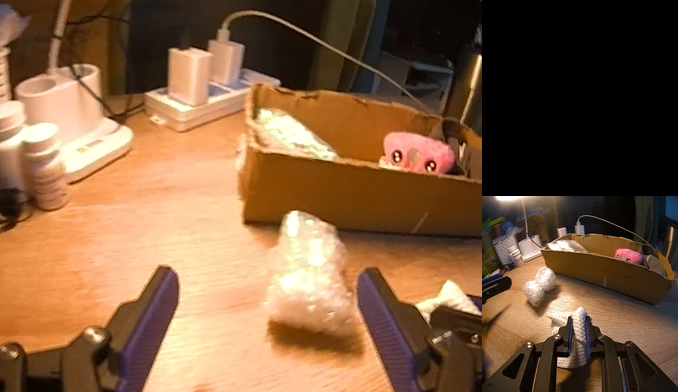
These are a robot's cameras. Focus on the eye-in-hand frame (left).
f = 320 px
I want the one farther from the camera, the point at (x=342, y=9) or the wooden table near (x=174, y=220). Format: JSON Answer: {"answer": "point at (x=342, y=9)"}
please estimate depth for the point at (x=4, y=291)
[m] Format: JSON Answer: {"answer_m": 0.15}
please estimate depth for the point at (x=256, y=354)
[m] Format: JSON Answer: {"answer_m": 0.16}
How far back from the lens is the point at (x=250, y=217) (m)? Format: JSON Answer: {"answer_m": 0.24}
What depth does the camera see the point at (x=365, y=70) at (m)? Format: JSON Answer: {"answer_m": 1.01}
